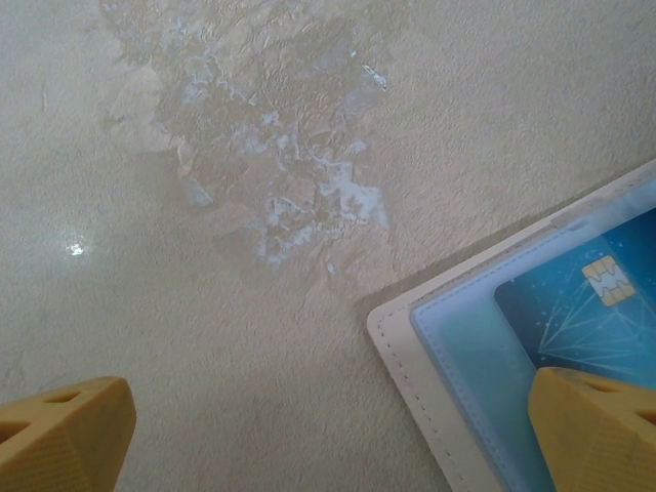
**Which is the far one, the surface at column 135, row 202 or the surface at column 579, row 375? Use a full sentence.**
Depth comparison of the surface at column 135, row 202 and the surface at column 579, row 375: the farther is the surface at column 135, row 202.

**Could you estimate how far the surface at column 198, row 285 is from the camera? (in cm) Use a full sentence.**
From the lens, the surface at column 198, row 285 is about 12.5 centimetres away.

**How far into the scene is the surface at column 219, row 270, counting from the camera? (in cm) Use a full sentence.**
From the look of it, the surface at column 219, row 270 is 12.5 centimetres from the camera.

**Estimate the camera's range to the surface at column 87, row 282. (in cm) Use a full sentence.**
The z-distance from the camera to the surface at column 87, row 282 is 13.2 centimetres.

**Tell me how far into the scene the surface at column 586, row 130 sits, measured from the camera. (in cm) Use a full sentence.**
The camera's distance to the surface at column 586, row 130 comes out to 11.7 centimetres.

**What depth would a depth sensor at the camera report for the surface at column 220, row 258? (in cm) Use a full sentence.**
The z-distance from the camera to the surface at column 220, row 258 is 12.6 centimetres.

**Estimate the true distance between the surface at column 198, row 285 and the surface at column 135, row 202. (in cm) Use a full sentence.**
The distance of the surface at column 198, row 285 from the surface at column 135, row 202 is about 3.8 centimetres.

